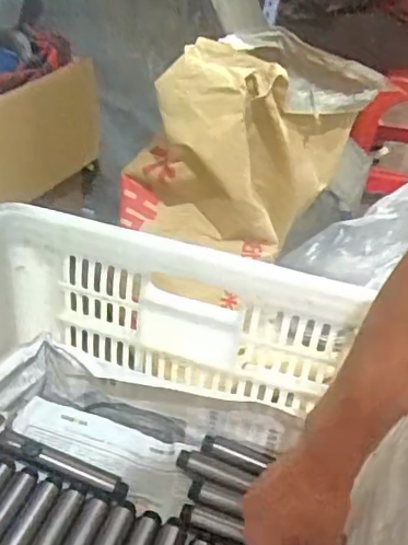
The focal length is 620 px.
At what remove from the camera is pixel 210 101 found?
99.7 cm

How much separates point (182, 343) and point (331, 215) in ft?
2.615

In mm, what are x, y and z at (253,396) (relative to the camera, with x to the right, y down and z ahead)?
(48, 124, 622)

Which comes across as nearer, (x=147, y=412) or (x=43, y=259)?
(x=43, y=259)

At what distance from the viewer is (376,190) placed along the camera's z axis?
1807mm

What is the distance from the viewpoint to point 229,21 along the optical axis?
55.18 inches

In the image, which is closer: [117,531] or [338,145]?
[117,531]

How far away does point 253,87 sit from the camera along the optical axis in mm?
1029

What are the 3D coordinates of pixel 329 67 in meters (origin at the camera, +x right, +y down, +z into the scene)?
(0.226, -0.372, 1.177)

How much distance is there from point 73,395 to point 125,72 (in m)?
0.866

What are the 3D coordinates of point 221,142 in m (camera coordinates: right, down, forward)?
(0.027, -0.208, 1.021)

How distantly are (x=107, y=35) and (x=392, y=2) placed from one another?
0.688m

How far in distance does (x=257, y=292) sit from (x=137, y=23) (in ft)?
2.957

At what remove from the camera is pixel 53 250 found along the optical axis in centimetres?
59.7

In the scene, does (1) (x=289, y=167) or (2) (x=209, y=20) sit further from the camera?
(2) (x=209, y=20)

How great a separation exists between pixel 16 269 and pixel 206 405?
242 millimetres

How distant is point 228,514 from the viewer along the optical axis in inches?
23.79

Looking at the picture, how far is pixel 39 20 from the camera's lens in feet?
3.833

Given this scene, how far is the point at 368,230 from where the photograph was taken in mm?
1294

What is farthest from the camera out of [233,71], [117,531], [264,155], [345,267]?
[345,267]

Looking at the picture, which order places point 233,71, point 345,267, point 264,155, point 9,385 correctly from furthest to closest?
1. point 345,267
2. point 264,155
3. point 233,71
4. point 9,385

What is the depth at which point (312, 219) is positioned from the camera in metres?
1.323

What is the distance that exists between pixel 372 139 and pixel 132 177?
1.000 metres
